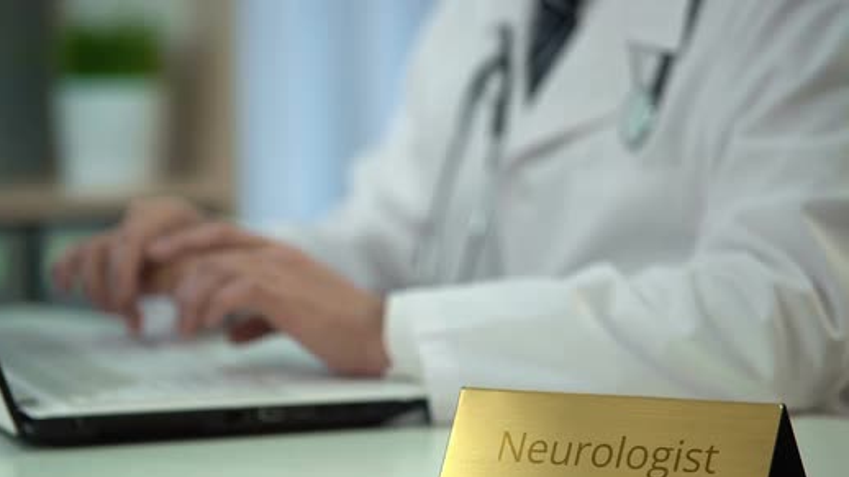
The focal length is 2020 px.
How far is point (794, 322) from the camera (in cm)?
112.6
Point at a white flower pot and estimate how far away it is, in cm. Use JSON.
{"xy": [108, 131], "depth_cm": 229.2}
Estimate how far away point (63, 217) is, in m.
2.241
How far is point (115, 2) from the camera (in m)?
2.374
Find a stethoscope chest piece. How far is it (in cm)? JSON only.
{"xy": [636, 118], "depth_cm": 131.4}
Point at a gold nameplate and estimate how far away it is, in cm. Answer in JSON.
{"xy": [620, 458], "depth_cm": 93.1}
